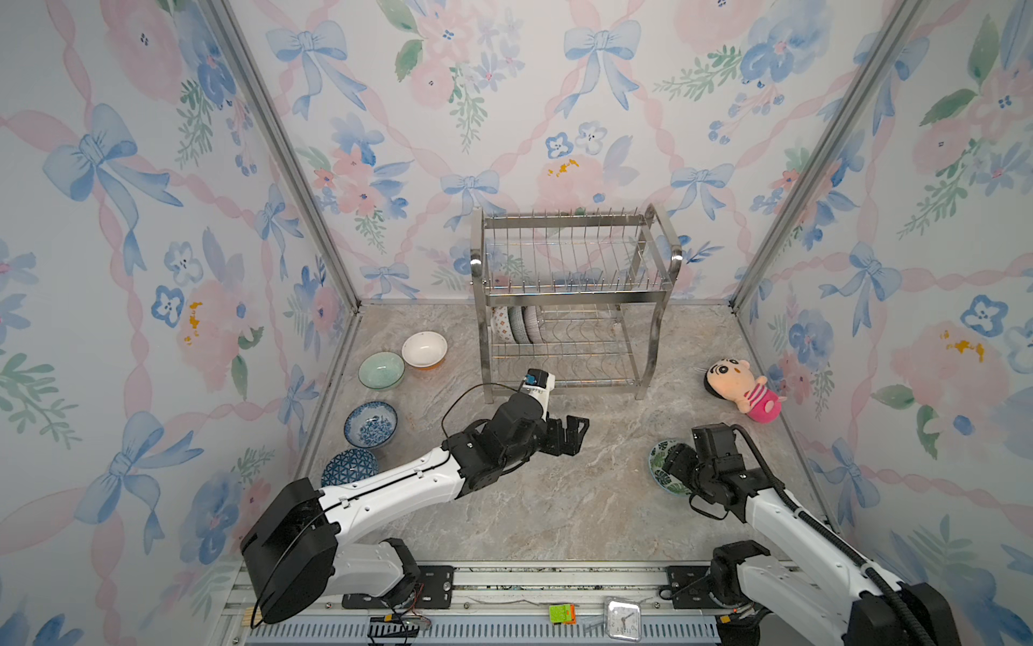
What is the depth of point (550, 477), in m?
0.894
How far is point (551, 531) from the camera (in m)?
0.819
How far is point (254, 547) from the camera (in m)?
0.445
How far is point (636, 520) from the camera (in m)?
0.837
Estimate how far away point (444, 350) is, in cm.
105.1
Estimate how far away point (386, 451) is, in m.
0.926
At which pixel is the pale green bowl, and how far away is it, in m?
(379, 370), 1.039 m
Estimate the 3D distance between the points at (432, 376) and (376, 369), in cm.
14.3
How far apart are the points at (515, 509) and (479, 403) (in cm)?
27.2
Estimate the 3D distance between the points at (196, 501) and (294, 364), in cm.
36.9
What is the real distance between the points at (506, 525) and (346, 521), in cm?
46.2
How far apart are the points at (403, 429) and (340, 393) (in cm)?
21.0
